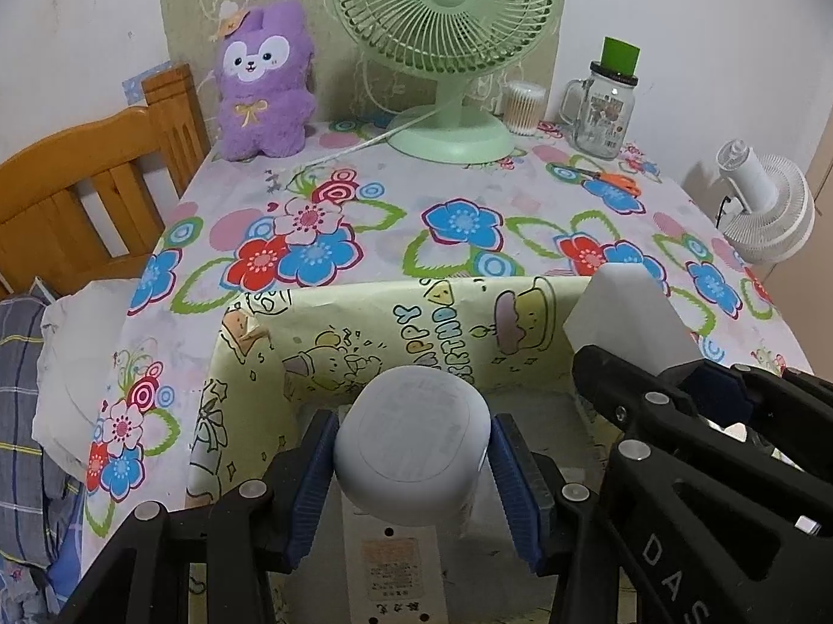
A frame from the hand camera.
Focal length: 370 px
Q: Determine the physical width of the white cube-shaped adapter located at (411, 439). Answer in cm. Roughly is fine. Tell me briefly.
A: In reality, the white cube-shaped adapter located at (411, 439) is 4 centimetres wide.
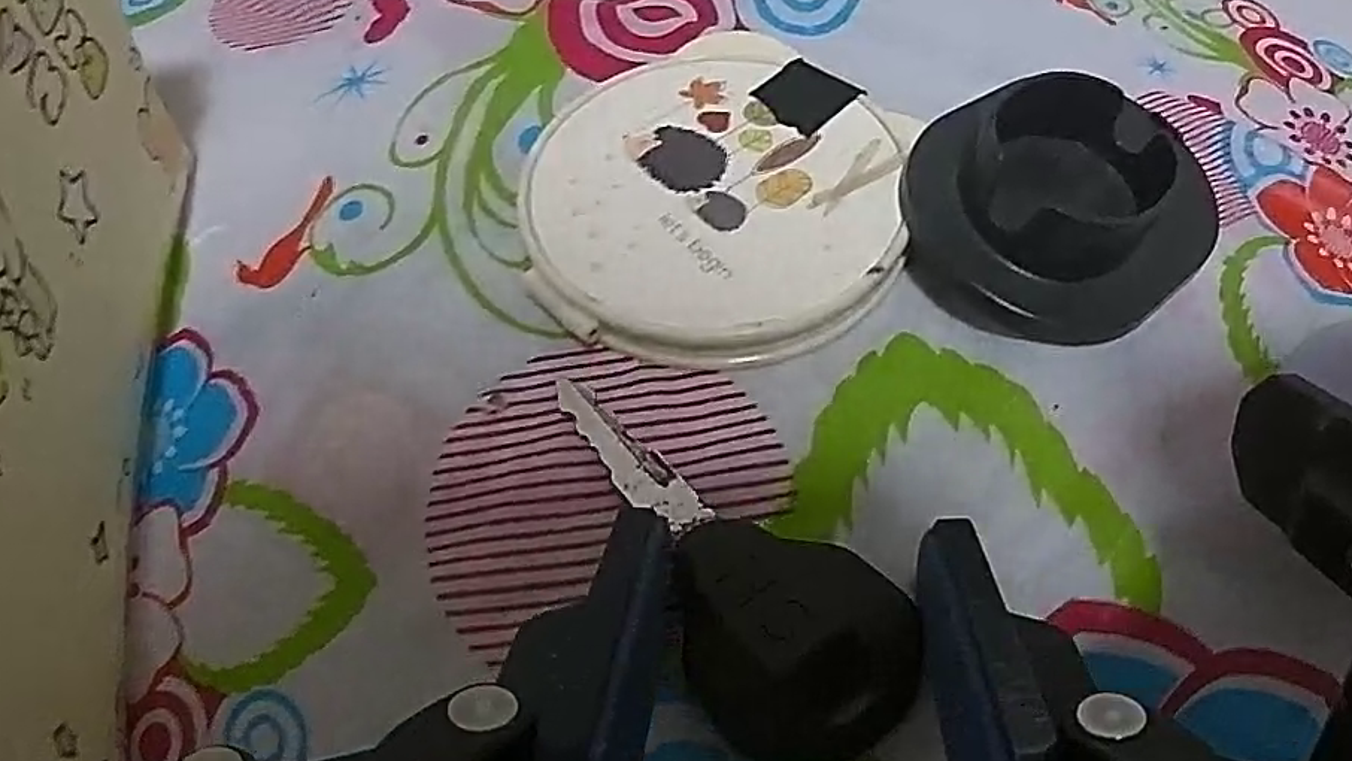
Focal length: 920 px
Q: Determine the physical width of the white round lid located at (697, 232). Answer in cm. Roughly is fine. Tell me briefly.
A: In reality, the white round lid located at (697, 232) is 7 centimetres wide.
